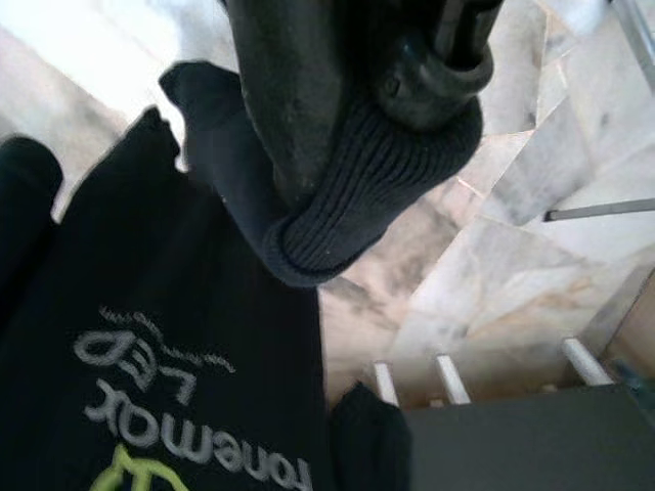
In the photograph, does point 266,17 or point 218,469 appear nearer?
point 266,17

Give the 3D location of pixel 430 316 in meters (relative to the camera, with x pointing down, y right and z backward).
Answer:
(0.163, 0.256, -1.011)

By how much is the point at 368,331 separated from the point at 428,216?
33.0cm

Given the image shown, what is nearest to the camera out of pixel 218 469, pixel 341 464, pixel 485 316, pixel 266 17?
pixel 266 17

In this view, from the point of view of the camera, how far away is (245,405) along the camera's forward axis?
311 millimetres

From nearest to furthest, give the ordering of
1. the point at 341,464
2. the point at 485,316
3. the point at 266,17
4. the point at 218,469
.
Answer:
1. the point at 266,17
2. the point at 218,469
3. the point at 341,464
4. the point at 485,316

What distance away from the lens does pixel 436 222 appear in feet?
2.905

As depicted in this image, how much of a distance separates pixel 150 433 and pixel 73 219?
0.647ft

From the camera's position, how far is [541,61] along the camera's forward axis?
72.1 centimetres

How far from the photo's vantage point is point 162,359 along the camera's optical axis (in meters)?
0.300

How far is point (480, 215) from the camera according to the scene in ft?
2.906

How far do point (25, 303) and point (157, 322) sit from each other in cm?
8.7

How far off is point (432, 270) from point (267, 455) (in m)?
0.718

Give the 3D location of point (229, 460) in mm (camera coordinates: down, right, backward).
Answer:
(143, -66, -275)

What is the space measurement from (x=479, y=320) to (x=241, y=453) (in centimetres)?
87.4

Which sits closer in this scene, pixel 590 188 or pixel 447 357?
pixel 590 188

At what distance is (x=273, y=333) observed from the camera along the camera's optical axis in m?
0.379

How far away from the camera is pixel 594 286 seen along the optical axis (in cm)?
101.4

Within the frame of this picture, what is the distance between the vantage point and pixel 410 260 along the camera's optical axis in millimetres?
927

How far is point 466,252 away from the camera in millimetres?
929

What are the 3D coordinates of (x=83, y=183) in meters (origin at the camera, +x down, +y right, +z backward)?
(-0.065, -0.235, -0.393)

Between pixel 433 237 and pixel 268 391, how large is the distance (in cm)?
65.3

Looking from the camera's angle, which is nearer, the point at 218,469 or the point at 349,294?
the point at 218,469
